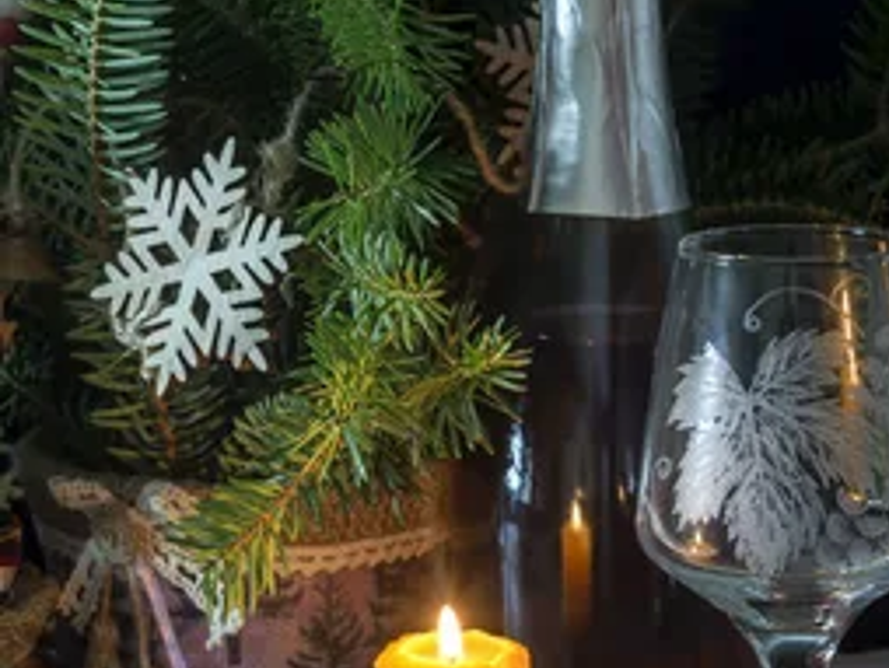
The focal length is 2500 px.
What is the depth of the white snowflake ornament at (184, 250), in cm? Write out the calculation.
Edges: (232, 138), (230, 367)
Physical span ≈ 7.8 cm
Span in pixels = √((232 − 230)² + (367 − 138)²) = 229 px
Depth = focal length × physical span / span in pixels = 2500 × 7.8 / 229 = 85.2 cm
